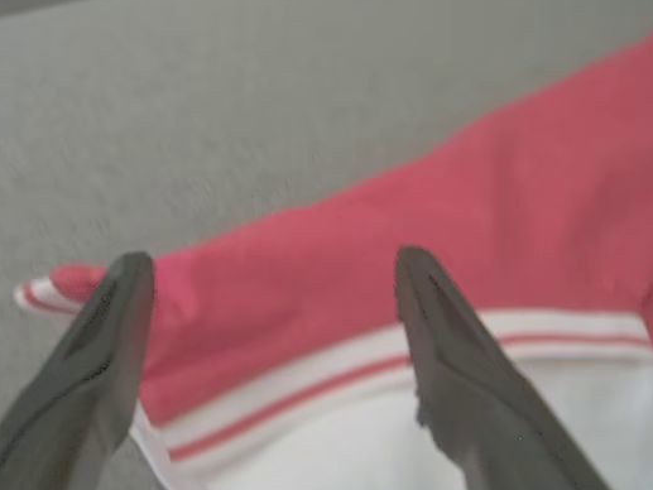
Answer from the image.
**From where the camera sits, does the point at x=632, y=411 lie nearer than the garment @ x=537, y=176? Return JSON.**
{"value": true}

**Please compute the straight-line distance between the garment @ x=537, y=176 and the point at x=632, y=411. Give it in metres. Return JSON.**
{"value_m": 0.088}

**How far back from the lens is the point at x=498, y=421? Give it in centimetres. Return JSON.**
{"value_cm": 7.5}

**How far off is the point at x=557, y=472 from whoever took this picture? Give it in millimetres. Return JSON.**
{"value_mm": 68}

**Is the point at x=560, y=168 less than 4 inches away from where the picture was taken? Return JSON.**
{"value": false}

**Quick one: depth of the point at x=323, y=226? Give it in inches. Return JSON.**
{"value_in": 7.9}

